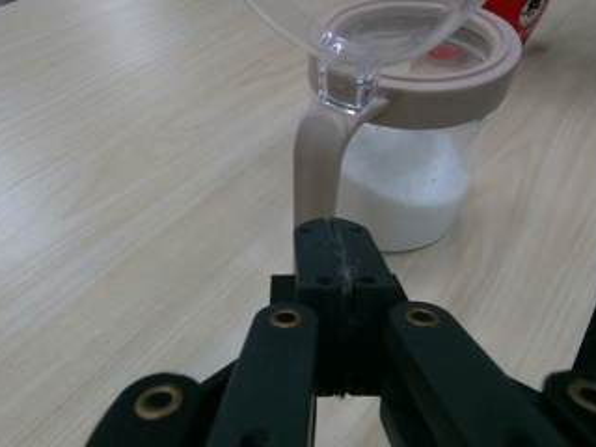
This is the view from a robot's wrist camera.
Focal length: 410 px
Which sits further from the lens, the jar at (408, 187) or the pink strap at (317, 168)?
The jar
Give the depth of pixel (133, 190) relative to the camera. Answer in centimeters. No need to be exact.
24 cm
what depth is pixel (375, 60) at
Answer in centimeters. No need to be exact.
13 cm
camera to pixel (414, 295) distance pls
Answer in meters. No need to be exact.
0.19 m
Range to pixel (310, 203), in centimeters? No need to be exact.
14 cm
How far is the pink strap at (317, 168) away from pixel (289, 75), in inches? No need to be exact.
8 in
